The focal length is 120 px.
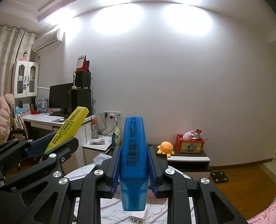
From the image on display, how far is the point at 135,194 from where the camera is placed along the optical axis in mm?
86

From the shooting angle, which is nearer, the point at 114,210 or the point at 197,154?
the point at 114,210

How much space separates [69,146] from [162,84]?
1389 mm

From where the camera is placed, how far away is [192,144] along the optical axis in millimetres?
1223

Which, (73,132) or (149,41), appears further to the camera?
(149,41)

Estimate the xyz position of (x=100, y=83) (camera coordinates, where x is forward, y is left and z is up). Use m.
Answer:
(1.502, 0.503, 0.389)

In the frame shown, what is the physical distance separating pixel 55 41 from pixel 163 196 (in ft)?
7.912

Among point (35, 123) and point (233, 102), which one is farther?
point (233, 102)

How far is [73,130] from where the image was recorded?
0.129 meters

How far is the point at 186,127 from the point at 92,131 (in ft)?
3.968

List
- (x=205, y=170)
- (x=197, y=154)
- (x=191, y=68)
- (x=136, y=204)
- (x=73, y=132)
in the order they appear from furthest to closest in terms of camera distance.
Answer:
(x=191, y=68), (x=197, y=154), (x=205, y=170), (x=73, y=132), (x=136, y=204)

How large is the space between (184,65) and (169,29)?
558mm

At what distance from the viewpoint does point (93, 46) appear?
57.05 inches

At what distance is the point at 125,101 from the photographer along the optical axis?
1488 mm

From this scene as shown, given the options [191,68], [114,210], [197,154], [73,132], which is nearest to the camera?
[73,132]

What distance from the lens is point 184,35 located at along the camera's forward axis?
49.73 inches

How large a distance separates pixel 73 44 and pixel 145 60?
1.221 meters

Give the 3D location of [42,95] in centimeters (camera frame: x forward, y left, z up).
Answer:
(171.0, 179.8, 35.9)

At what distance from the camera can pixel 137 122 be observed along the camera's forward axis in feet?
0.433

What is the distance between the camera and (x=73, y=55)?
151.0 cm

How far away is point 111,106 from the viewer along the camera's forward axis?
1.524 meters

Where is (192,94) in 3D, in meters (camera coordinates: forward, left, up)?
(1.362, -0.676, 0.223)

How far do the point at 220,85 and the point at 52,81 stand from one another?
8.547 feet
